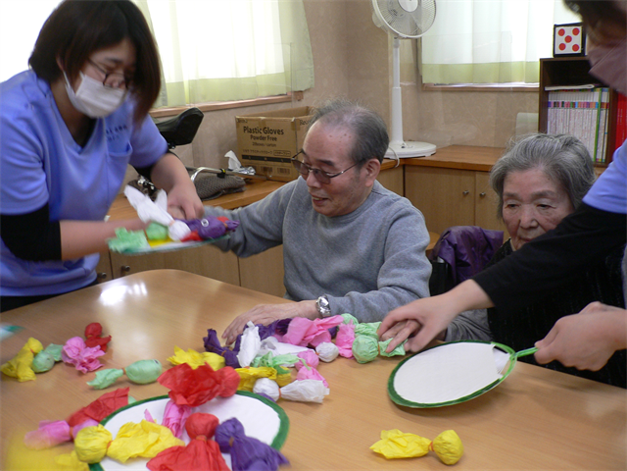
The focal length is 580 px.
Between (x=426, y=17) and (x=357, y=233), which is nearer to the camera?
(x=357, y=233)

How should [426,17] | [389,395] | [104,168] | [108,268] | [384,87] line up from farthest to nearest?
1. [384,87]
2. [426,17]
3. [108,268]
4. [104,168]
5. [389,395]

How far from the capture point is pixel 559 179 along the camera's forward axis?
56.7 inches

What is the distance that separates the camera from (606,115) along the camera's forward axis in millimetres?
2883

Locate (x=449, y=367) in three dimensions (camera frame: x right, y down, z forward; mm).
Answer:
(257, 249, 1097)

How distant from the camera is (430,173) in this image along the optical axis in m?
3.33

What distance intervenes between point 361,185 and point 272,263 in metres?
1.27

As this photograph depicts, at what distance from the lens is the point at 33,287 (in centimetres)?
152

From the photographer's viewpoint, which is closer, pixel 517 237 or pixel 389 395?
pixel 389 395

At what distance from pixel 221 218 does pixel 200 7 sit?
1729mm

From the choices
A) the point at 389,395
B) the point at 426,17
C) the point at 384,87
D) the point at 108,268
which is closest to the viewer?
the point at 389,395

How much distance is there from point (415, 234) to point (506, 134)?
2237mm

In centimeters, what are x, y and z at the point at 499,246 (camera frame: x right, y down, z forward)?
(60, 4, 187)

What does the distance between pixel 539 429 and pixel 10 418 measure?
92 cm

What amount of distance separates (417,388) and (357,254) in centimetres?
63

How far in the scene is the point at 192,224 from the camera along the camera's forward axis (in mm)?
1398

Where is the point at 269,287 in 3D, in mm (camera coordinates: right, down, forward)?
(-215, 254, 2859)

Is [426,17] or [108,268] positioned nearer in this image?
[108,268]

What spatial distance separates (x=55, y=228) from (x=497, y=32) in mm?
2900

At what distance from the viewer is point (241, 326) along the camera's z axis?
1311 mm

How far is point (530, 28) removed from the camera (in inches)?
127

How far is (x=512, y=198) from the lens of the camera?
1.48 meters

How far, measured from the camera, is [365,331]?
1260mm
